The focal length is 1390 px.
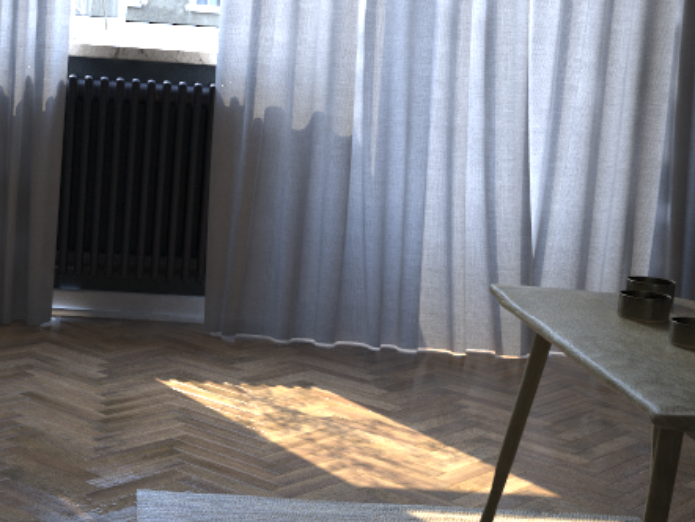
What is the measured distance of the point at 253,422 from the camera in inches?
129

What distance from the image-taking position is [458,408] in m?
3.60

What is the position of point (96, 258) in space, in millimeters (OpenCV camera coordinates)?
(-745, -6, 4101)

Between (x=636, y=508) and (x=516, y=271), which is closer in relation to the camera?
(x=636, y=508)

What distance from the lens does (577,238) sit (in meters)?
4.29

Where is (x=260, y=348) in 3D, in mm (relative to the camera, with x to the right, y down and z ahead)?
(-254, 253, 4050)

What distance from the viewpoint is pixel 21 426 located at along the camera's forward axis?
307 cm

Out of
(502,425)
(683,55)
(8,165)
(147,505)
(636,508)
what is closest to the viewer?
(147,505)

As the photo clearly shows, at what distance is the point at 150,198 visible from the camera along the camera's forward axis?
13.9 ft

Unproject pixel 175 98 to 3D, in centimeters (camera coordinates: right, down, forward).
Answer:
(-51, -48, 409)

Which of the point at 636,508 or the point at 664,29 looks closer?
the point at 636,508

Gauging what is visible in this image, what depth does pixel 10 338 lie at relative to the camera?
387 centimetres

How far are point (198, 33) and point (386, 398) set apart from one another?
142cm

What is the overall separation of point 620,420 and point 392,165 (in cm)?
102

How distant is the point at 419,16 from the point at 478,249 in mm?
716

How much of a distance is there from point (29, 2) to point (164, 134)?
55 centimetres

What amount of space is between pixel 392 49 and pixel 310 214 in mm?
539

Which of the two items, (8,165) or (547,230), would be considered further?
(547,230)

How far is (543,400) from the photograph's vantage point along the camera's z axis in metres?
3.76

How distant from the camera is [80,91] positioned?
4.05 m

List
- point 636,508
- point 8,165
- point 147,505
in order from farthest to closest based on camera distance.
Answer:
point 8,165 → point 636,508 → point 147,505

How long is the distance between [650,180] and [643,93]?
26cm

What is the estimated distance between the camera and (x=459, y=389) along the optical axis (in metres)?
3.80
